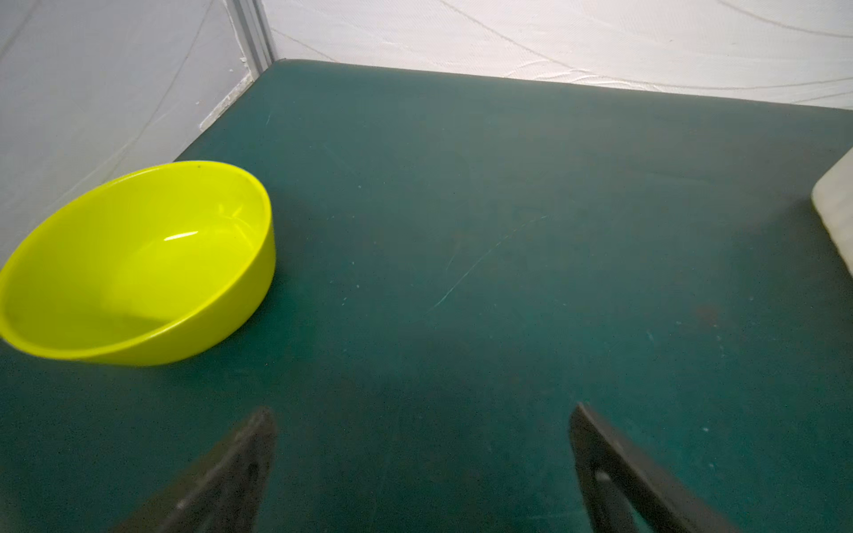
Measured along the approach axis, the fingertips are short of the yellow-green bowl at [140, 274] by 10 centimeters.
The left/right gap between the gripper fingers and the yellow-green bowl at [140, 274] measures 17 centimeters left.
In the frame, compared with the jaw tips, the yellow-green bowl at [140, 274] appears higher.
